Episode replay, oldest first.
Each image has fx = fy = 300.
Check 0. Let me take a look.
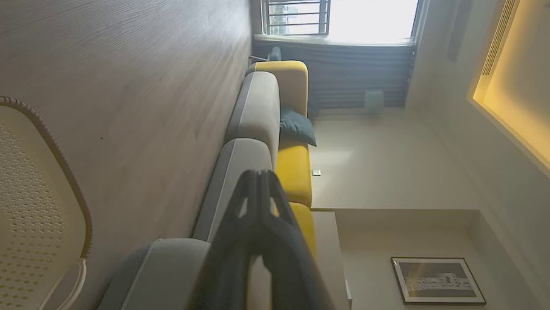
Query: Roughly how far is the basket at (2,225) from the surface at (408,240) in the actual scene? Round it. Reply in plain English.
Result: Approximately 10 ft.
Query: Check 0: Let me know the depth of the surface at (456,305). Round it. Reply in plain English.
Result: Roughly 8 ft.
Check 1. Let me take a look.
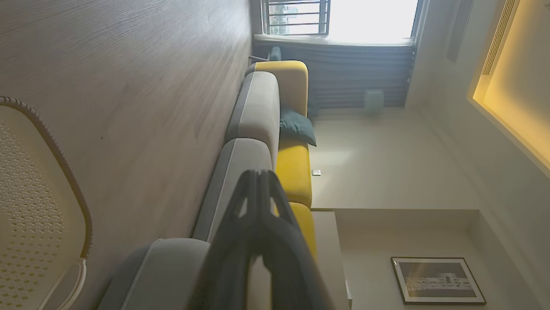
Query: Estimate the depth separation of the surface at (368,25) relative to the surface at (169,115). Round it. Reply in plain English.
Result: Depth difference is 9 ft.
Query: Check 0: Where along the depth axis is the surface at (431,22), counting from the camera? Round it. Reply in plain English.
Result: 12 ft, roughly.
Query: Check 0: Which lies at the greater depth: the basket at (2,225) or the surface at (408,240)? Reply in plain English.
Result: The surface at (408,240), it's more distant.
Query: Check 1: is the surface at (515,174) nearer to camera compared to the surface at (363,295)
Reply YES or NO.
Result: NO.
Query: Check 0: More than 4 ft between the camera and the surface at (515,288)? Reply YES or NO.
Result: YES.
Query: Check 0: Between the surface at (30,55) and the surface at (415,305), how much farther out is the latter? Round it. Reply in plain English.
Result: 6 ft.
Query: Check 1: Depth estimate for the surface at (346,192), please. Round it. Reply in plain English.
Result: Estimated at 10 ft.
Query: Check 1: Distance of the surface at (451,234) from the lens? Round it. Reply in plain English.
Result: 10 ft.
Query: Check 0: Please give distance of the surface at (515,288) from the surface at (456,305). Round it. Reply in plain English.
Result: Best guess: 2 ft.
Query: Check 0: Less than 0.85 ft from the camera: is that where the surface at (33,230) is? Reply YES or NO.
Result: NO.
